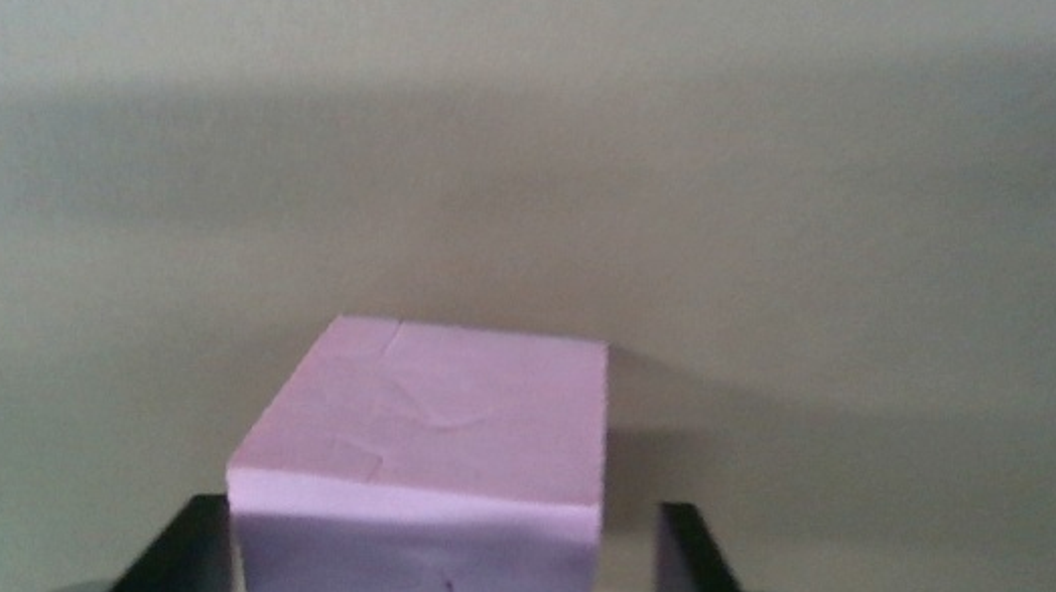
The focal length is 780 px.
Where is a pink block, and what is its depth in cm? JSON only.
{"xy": [418, 480], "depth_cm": 12.8}
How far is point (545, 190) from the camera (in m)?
0.166
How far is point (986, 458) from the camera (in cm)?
17.5
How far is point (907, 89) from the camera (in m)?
0.149
